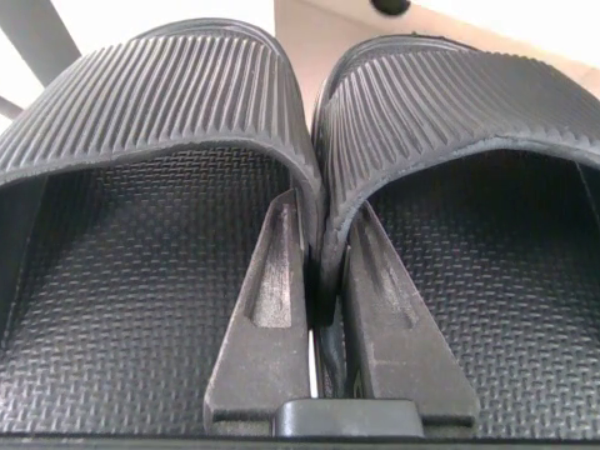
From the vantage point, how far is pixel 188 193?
0.413 ft

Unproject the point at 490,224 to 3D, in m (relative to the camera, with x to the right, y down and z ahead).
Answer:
(0.059, 0.000, 0.127)

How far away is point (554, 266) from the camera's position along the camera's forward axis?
12.0 cm

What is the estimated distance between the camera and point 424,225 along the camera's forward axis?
12.5 cm

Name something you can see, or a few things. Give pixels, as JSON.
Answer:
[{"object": "black slippers", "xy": [141, 161]}]

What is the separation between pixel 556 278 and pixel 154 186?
0.398ft

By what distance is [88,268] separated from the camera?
115 mm

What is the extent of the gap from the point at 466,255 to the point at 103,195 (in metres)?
0.111

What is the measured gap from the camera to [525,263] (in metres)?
0.122

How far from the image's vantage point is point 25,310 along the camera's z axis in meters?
0.107

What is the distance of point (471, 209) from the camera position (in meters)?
0.128

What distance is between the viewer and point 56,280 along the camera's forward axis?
11.3 cm

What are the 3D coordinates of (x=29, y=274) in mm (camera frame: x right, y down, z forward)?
(-76, 14, 113)

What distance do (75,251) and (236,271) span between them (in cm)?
4.8
